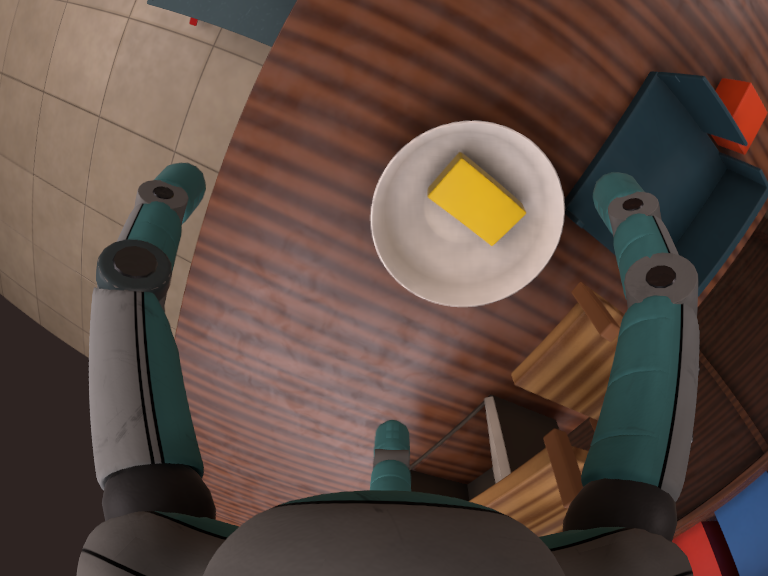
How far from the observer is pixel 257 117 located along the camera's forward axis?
320 mm

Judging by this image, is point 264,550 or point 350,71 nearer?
point 264,550

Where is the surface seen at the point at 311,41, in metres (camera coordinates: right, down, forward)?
(-0.067, -0.227, 0.282)

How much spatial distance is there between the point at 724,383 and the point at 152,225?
1839 millimetres

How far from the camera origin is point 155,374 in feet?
0.21

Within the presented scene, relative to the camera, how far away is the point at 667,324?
0.07 metres

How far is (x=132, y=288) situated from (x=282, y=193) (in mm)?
304

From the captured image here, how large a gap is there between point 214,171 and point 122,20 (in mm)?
755

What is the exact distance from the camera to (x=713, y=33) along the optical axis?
226mm

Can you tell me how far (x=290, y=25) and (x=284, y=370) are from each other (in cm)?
42.1

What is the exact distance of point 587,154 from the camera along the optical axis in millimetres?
325

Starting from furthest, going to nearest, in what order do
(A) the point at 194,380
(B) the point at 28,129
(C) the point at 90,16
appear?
(B) the point at 28,129, (C) the point at 90,16, (A) the point at 194,380

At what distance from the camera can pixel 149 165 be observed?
1.18 m

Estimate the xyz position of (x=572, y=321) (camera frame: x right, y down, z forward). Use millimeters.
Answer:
(144, 26, 255)

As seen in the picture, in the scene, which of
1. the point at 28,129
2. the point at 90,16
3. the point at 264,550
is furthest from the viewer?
the point at 28,129

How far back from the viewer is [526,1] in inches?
9.90

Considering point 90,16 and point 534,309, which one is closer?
point 534,309

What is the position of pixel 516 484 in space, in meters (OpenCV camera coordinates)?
(0.094, 0.140, 0.225)

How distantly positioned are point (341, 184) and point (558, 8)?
284 millimetres

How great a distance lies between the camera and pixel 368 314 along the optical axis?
43.5 cm

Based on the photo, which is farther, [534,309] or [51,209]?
[51,209]

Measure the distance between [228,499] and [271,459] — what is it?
283 mm

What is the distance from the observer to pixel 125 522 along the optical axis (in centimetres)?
3.9
